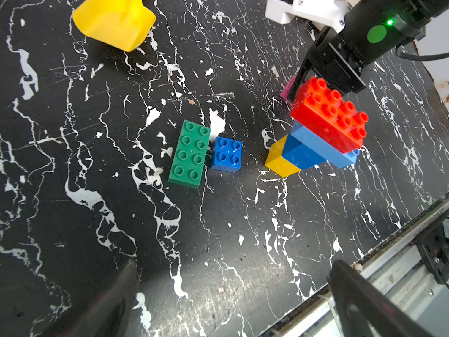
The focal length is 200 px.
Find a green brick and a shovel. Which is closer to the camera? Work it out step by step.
Green brick: at (189, 159), depth ≈ 20.7 cm
Shovel: at (112, 18), depth ≈ 23.0 cm
Depths: 20.7 < 23.0
Answer: green brick
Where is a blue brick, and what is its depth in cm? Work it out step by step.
Position in the image: (227, 148)
Edges: (224, 170), (229, 138)
Size in the image = sqrt((229 - 224)^2 + (170 - 138)^2) = 32 px
Physical size ≈ 3.5 cm
Depth = focal length * physical size / size in the image = 200 * 3.5 / 32 = 21.9 cm
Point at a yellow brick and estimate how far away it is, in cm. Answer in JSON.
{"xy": [276, 162], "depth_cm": 24.2}
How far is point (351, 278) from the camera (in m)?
0.083
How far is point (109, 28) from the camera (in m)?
0.219
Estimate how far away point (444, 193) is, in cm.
40.6
